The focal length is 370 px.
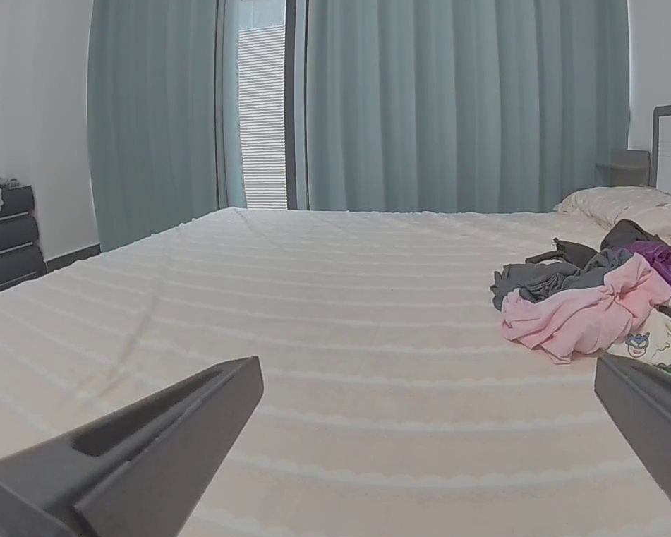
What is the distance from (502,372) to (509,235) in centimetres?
70.1

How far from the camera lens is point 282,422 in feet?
1.39

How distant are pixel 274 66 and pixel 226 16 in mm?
404

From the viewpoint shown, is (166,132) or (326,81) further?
(166,132)

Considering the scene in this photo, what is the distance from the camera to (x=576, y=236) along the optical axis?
3.096 feet

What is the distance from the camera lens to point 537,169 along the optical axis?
156.1cm

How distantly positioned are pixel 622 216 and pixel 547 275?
56.1 centimetres

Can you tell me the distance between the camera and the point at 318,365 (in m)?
0.53

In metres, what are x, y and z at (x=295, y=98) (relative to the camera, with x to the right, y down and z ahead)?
(-0.246, -0.907, 1.876)

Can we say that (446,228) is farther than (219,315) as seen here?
Yes

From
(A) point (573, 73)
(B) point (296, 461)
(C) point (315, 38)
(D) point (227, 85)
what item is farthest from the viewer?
(D) point (227, 85)

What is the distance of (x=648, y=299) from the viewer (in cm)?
42.8

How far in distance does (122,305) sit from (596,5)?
7.260 feet

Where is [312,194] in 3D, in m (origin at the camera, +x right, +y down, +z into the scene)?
(-0.132, -0.390, 1.959)

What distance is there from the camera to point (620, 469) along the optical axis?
273mm

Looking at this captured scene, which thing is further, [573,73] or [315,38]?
[315,38]

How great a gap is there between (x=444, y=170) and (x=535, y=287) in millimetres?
1219

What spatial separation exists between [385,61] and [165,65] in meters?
1.35

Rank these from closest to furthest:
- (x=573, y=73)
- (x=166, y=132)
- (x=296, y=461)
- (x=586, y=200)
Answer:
(x=296, y=461) → (x=586, y=200) → (x=573, y=73) → (x=166, y=132)

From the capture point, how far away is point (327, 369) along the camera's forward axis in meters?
0.52

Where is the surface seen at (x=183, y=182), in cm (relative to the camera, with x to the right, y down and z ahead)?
(-92.6, -47.9, 215.5)

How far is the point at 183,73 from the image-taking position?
1.93m

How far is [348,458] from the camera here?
36.8 centimetres
